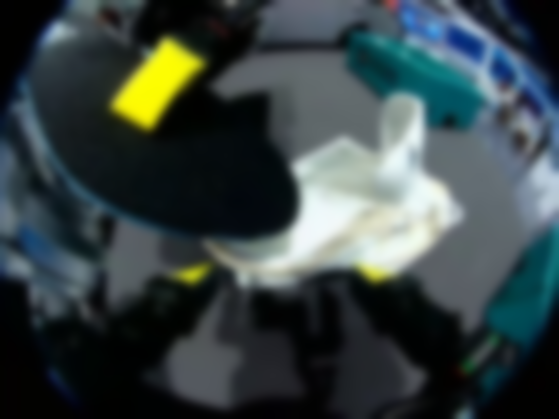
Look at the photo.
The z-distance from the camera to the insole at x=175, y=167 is 57 mm.
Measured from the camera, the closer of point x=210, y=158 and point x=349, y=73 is point x=210, y=158.
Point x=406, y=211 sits 119 mm from the camera.
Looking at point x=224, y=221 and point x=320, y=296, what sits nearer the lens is point x=224, y=221.
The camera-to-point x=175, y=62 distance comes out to 51 mm.
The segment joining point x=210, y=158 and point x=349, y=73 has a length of 598 mm.
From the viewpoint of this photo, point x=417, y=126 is 70 mm away.
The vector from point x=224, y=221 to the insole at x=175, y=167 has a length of 27 mm.
